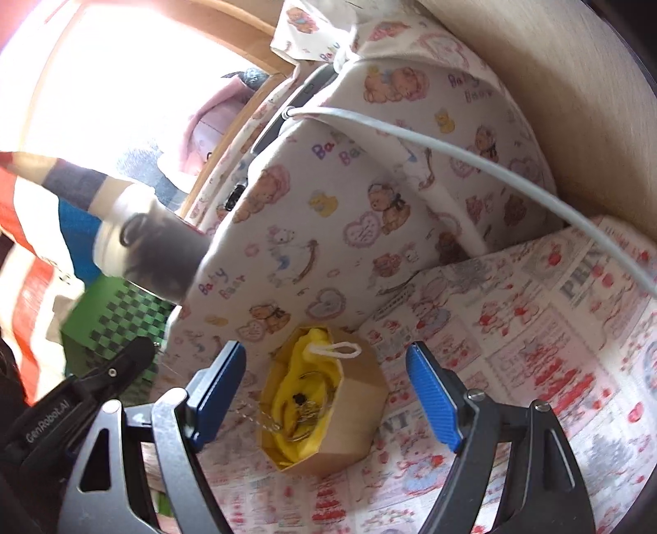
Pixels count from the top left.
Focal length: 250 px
The spot at (245, 131) or the spot at (422, 194): which one is nearer the camera?
the spot at (422, 194)
The spot at (326, 196) vs the spot at (315, 303): is the first one farther from the camera? True or false?
false
The spot at (427, 309) — depth?
~17.6 centimetres
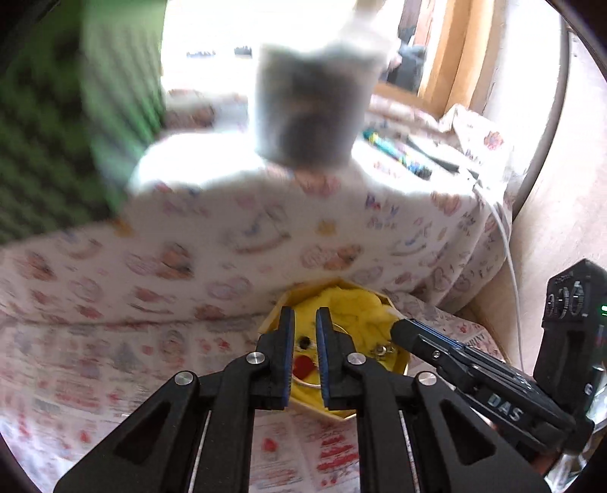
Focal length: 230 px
The spot at (261, 254) or the spot at (324, 337): which one is nearer the camera?
the spot at (324, 337)
The spot at (381, 149) vs the spot at (277, 222): is the first one farther from the camera? True or false?
true
The spot at (235, 244) — depth?
~14.6 centimetres
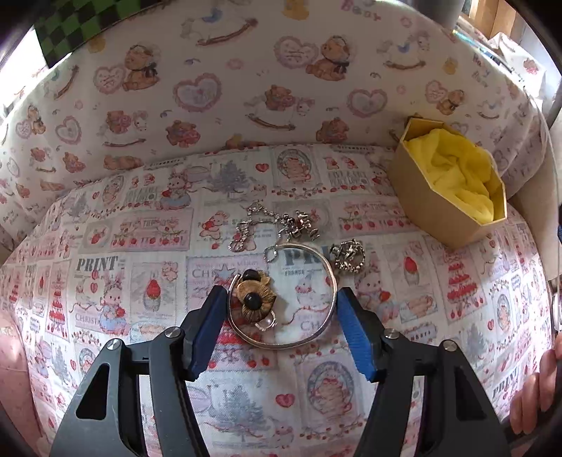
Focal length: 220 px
The spot at (301, 231) or the spot at (361, 326): which one is nearer the camera?
the spot at (361, 326)
The spot at (207, 124) vs the spot at (462, 238): is the first one farther from the camera? True or false?
true
The spot at (328, 117) — depth?
~15.6 centimetres
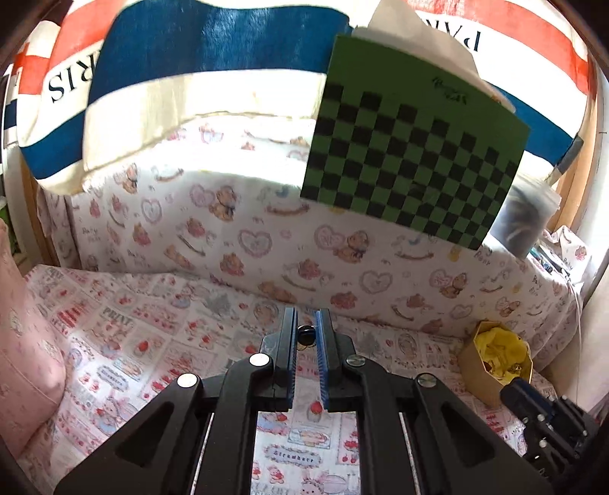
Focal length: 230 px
The spot at (469, 395) or the spot at (201, 129): which one is nearer the camera?
the spot at (469, 395)
The spot at (227, 289) vs the spot at (248, 56): is the first one farther from the camera? True or false?
true
The spot at (378, 155) — depth?
~14.7 centimetres
